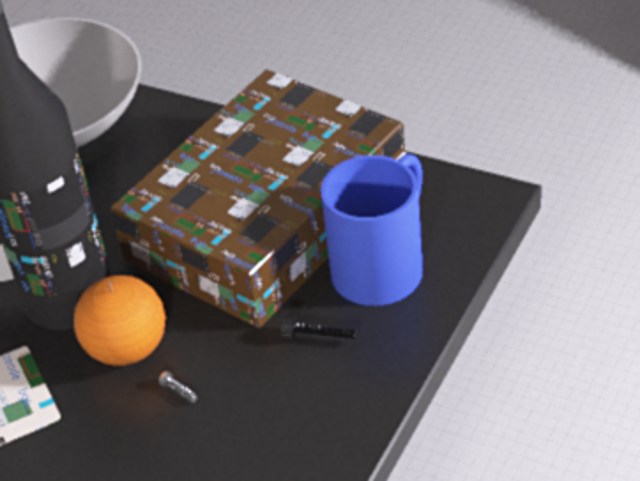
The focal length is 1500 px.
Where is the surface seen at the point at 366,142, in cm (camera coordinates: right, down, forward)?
(3.8, -8.0, 123.4)

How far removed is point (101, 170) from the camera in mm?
1334

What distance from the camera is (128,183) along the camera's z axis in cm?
131.9

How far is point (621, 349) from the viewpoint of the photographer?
2.026 metres

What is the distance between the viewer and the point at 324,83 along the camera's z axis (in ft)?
8.181

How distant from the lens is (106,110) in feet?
4.541

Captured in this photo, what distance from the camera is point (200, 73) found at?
254.5 centimetres

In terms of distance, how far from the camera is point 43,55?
142.7 cm

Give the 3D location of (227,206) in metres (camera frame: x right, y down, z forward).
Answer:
(-0.074, -0.027, 1.194)

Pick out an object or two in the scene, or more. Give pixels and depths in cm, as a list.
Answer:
- bottle (29, 167): 107.9 cm
- card (11, 397): 115.0 cm
- bolt (294, 328): 116.0 cm
- box (250, 195): 120.1 cm

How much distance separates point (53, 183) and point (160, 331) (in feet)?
0.464

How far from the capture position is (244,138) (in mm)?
1252
